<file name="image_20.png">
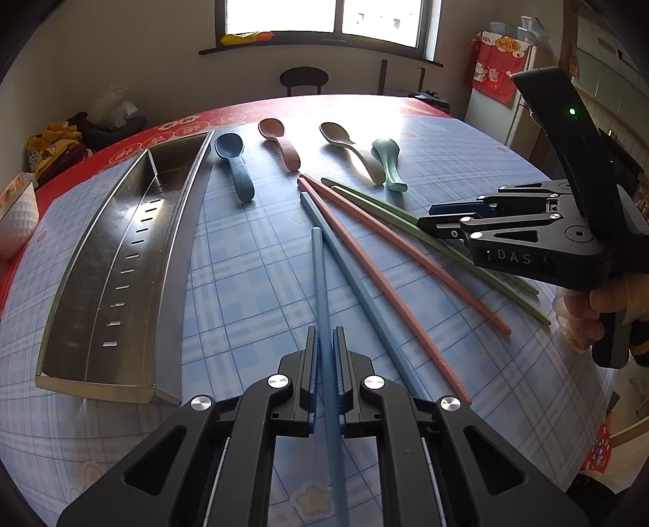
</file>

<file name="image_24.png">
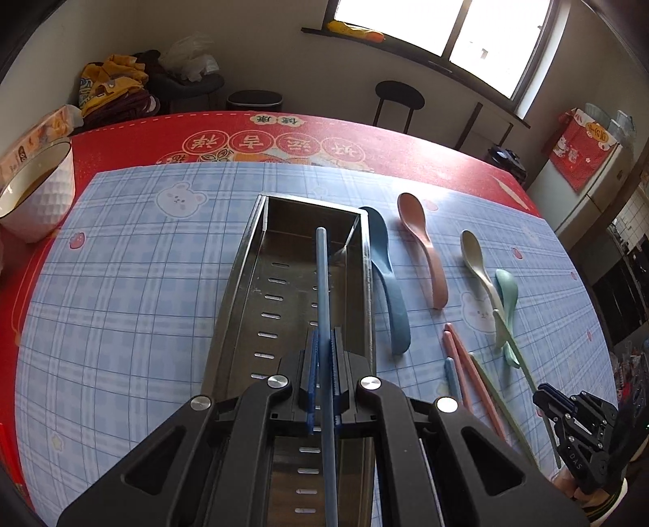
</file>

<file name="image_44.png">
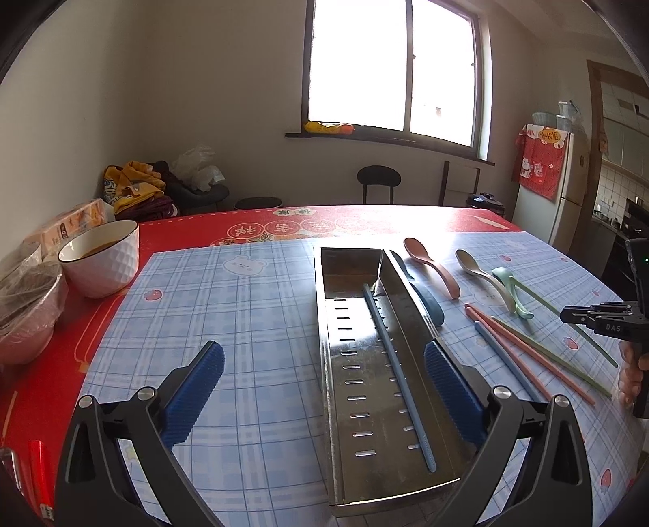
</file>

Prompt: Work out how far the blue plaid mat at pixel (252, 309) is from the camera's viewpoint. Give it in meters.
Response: 0.265

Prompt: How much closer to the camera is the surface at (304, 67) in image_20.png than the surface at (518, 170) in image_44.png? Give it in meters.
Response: 0.501

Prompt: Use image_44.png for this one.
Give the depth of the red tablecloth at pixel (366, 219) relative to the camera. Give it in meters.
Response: 0.550

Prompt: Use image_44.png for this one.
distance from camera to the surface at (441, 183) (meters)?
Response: 1.485

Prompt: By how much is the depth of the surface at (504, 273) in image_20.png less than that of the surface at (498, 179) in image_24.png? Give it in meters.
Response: 0.350

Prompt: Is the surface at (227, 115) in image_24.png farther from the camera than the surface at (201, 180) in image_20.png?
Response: Yes

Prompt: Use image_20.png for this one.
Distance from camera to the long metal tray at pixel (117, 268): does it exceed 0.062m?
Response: Yes

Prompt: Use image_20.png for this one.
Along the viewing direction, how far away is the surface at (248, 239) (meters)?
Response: 0.180

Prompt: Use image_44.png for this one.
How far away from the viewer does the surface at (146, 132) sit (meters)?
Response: 0.898

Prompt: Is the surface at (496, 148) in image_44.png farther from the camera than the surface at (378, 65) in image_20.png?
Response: Yes

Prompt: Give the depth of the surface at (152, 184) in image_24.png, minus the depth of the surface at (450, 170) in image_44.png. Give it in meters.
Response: -1.211

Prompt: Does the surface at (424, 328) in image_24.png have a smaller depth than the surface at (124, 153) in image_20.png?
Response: Yes

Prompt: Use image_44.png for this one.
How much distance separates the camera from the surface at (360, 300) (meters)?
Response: 0.287

